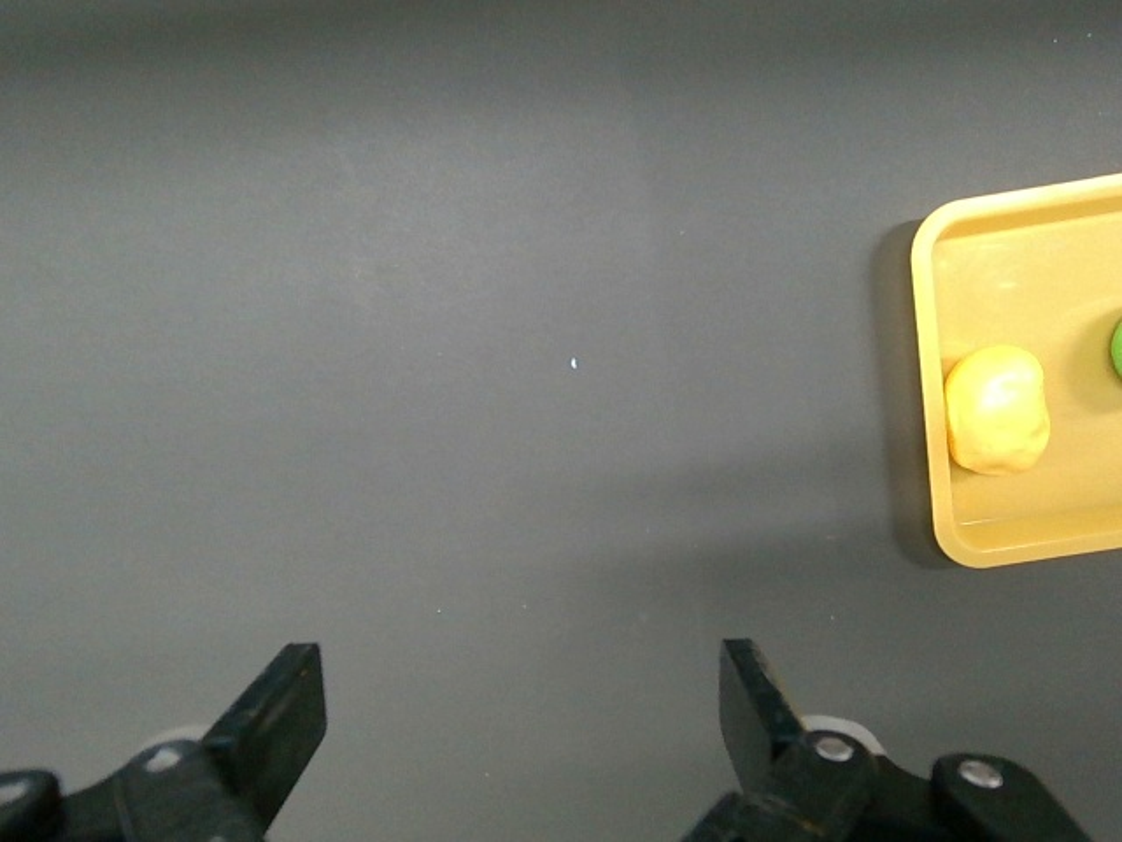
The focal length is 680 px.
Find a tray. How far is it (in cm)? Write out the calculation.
Pixel: (1019, 267)
Edges: (1016, 192), (1016, 562)
Apparent size = 562 - 192 = 370 px
Physical size ≈ 26.3 cm
Depth = focal length · physical size / apparent size = 680 · 26.3 / 370 = 48.3 cm
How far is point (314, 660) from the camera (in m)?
0.146
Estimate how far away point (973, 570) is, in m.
0.521
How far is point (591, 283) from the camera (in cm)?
49.4
